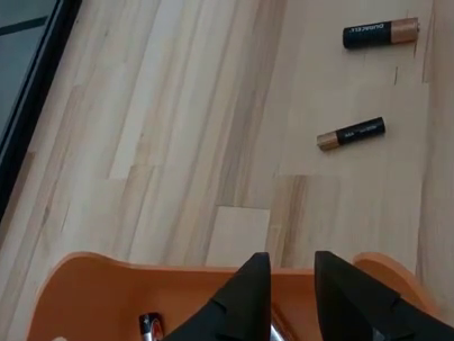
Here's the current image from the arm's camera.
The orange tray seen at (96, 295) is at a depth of twenty-two centimetres.
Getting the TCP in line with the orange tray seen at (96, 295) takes eleven centimetres to the left and seven centimetres down.
